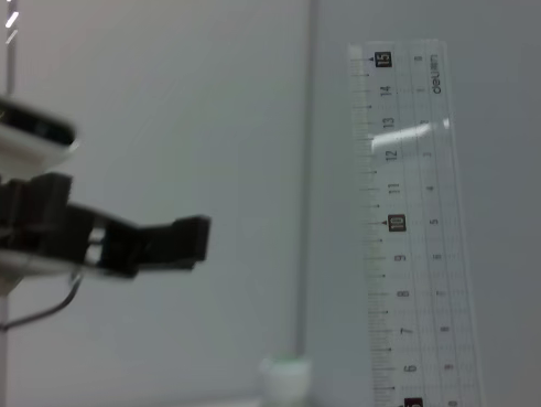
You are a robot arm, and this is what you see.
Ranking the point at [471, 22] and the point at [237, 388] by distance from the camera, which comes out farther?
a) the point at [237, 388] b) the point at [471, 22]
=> a)
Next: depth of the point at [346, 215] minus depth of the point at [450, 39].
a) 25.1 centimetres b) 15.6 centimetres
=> b)
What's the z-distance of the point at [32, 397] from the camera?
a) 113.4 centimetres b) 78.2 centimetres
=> b)
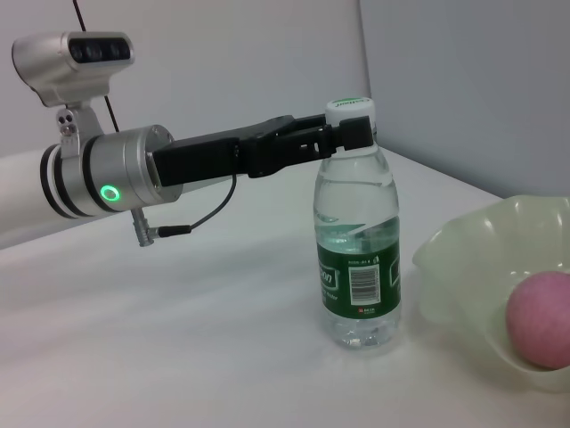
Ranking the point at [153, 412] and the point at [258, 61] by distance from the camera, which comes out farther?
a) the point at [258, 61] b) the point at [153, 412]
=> a)
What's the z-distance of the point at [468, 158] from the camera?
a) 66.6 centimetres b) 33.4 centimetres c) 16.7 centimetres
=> a)
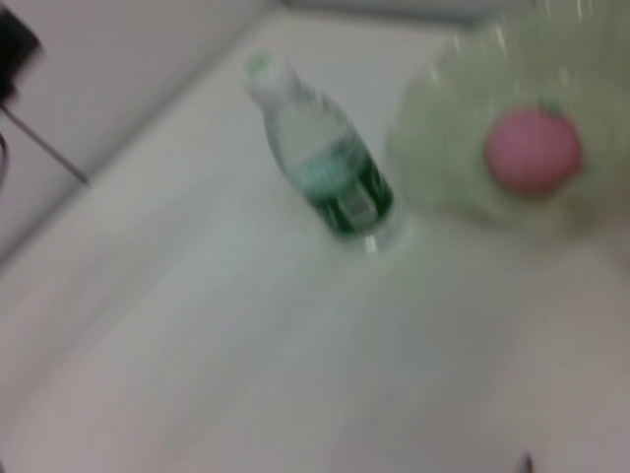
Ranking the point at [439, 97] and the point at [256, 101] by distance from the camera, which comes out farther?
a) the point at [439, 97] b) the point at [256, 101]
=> a)
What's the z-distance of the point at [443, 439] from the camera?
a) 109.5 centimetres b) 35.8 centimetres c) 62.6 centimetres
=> b)
